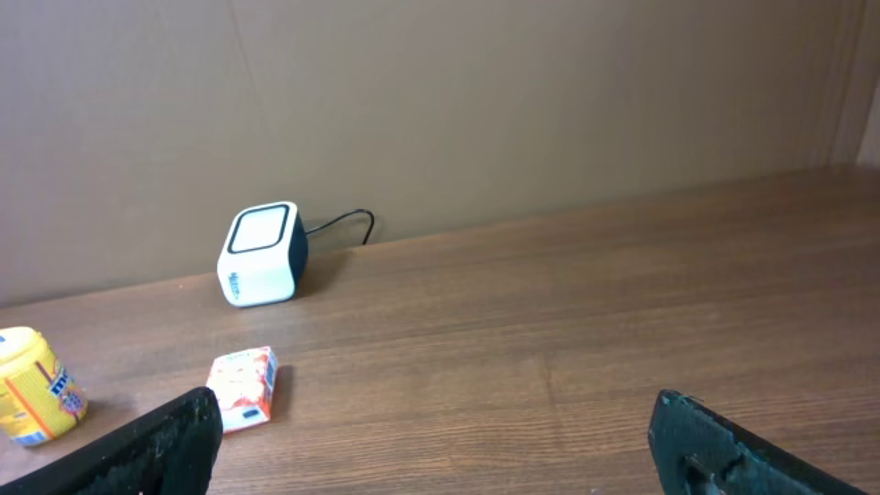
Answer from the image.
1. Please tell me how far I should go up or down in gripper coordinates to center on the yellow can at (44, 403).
20.9 centimetres down
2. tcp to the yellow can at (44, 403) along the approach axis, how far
21.4 centimetres
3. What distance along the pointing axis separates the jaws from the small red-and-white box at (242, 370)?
22.8 centimetres
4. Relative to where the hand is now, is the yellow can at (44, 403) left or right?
left
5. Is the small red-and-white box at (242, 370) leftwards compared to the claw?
yes
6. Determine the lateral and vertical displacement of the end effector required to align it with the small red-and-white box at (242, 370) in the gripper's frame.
16.7 centimetres to the left / 18.3 centimetres down
